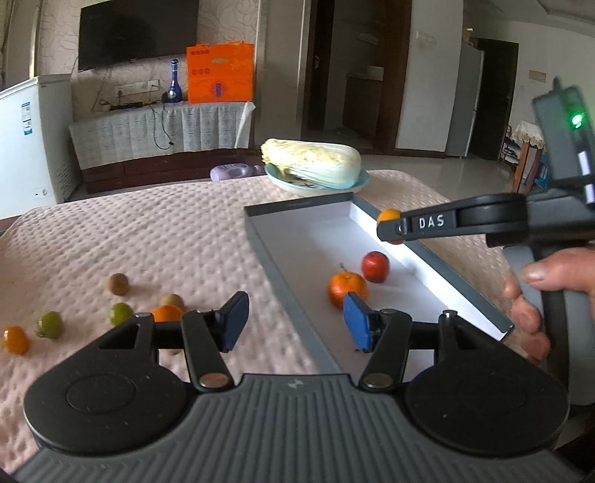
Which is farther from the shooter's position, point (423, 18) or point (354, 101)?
point (354, 101)

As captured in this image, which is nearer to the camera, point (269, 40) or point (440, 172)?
point (269, 40)

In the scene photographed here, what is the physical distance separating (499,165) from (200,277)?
4.291 meters

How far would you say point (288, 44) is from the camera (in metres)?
1.756

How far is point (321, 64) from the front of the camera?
9.718 feet

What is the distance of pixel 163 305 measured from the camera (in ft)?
0.700

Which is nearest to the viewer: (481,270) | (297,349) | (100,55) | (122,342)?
(122,342)

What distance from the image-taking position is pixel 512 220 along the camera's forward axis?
0.111m

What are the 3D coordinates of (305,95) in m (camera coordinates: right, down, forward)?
(0.067, -1.093, 2.021)

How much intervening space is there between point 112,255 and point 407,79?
2.728m

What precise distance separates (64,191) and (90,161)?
0.876 feet

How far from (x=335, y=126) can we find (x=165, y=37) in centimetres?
248.9

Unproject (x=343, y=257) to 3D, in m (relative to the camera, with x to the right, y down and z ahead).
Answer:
(0.058, 0.031, 0.343)

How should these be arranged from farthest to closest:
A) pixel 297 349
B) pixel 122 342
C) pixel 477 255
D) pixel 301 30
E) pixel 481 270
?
1. pixel 301 30
2. pixel 477 255
3. pixel 481 270
4. pixel 297 349
5. pixel 122 342

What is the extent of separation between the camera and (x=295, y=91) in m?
1.977

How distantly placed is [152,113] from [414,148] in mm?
2469

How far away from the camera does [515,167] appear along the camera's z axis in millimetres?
2948

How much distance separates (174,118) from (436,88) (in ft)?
8.162

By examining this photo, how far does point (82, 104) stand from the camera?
144.3 centimetres

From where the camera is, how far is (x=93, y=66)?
1.296m

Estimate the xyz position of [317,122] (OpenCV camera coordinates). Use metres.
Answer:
(0.262, -1.398, 3.326)

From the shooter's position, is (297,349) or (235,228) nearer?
(297,349)

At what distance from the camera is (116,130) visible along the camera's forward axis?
4.458ft
